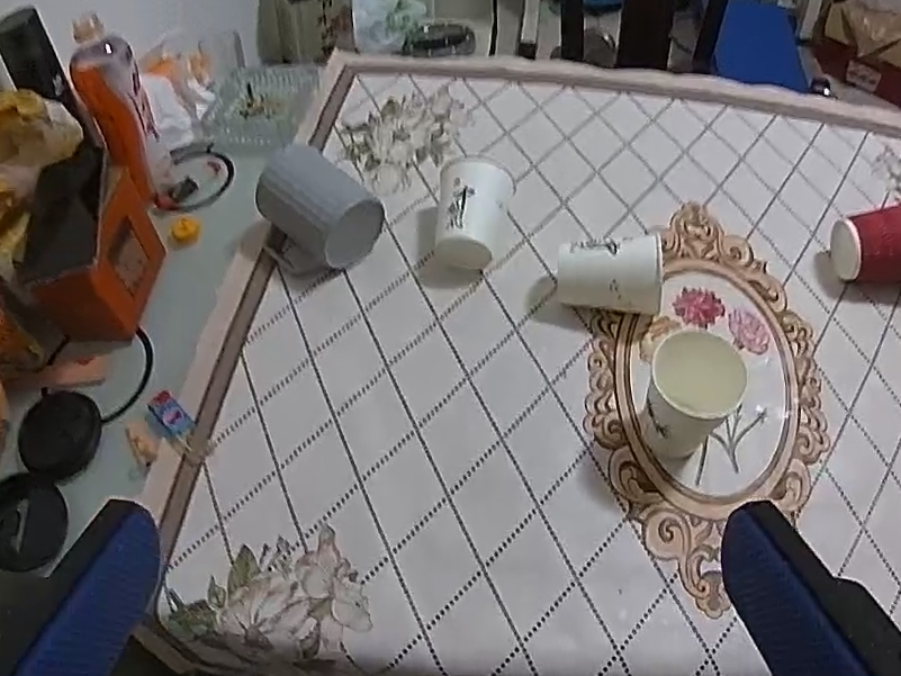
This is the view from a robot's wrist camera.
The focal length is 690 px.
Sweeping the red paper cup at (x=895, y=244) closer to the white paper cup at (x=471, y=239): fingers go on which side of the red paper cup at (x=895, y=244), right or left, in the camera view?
Right.
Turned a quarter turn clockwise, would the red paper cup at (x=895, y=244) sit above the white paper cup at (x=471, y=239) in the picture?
No.
